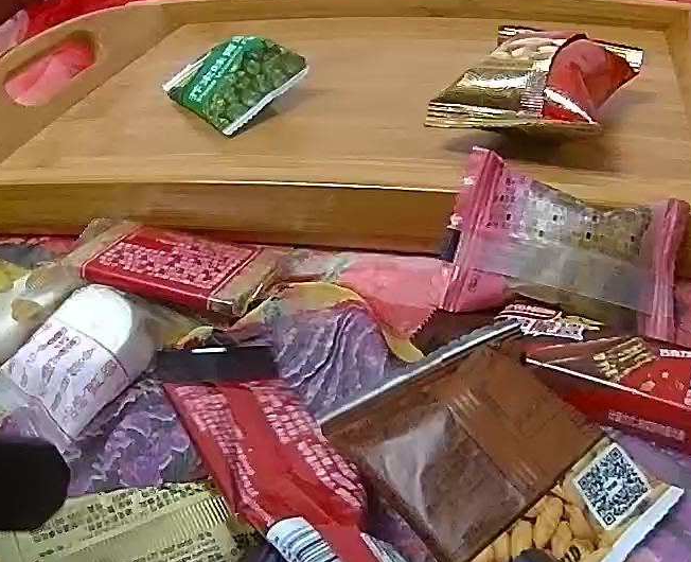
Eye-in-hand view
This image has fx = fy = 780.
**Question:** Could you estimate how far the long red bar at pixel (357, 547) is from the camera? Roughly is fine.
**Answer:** 0.13 m, roughly.

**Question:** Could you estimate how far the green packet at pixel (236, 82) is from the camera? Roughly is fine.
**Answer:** 0.33 m, roughly.

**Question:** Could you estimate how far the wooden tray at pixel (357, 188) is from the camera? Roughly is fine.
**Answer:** 0.24 m, roughly.

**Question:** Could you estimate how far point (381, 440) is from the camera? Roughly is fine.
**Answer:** 0.18 m, roughly.

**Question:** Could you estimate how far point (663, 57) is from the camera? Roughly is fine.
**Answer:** 0.37 m, roughly.

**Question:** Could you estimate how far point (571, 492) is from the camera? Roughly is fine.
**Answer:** 0.16 m, roughly.

